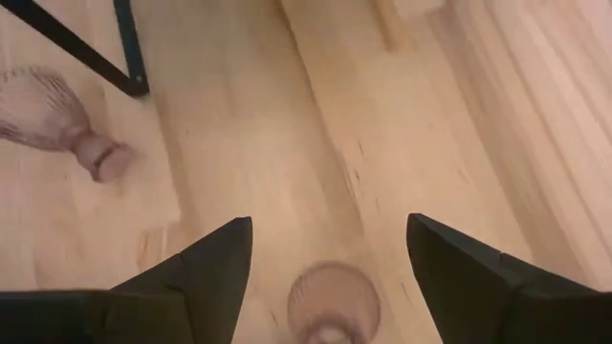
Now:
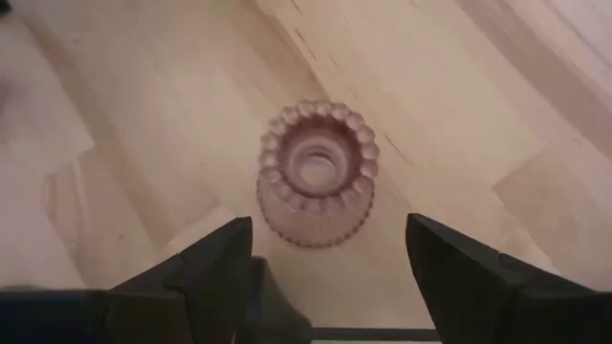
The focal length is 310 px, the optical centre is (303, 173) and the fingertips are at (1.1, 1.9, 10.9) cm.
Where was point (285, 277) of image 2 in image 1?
out of view
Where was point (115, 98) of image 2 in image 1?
[203, 187]
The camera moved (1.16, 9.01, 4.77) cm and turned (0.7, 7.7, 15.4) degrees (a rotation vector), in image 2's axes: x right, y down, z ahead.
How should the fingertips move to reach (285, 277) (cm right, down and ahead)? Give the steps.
Match in image 1: out of view, so can't triangulate
Depth ≈ 17.8 cm
Right of the camera = (x − centre x) × depth / focal length = (285 − 303) × 17.8 / 310 = -1.0 cm
Down from the camera = (y − centre y) × depth / focal length = (277 − 173) × 17.8 / 310 = 6.0 cm
Offset = (right, down, depth) − fingertips = (-1.0, 6.0, 17.8) − (1.1, 1.9, 10.9) = (-2.1, 4.1, 6.9) cm
Is that point where the fingertips would close? no
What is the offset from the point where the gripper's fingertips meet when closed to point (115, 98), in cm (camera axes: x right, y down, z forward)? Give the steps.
Match in image 1: (203, 187)
Lens distortion: small
With the camera's turn undone = (203, 187) rotated by (-0.7, -7.7, -15.4) degrees = (163, 225)
Shift in y = 225 − 98 = 127 px
Pixels from centre = 225 − 173 = 52 px
Depth = (focal length × move down − pixels from centre × move ahead) / shift = (310 × 9.01 − 52 × 4.77) / 127 = (2793.1 − 248.04) / 127 = 2545.06 / 127 = 20.0 cm
Right of the camera ≈ -12.3 cm
Down from the camera ≈ -4.9 cm
Offset = (right, down, depth) − fingertips = (-12.3, -4.9, 20.0) − (1.1, 1.9, 10.9) = (-13.4, -6.8, 9.1) cm
Is that point where the fingertips would close? no
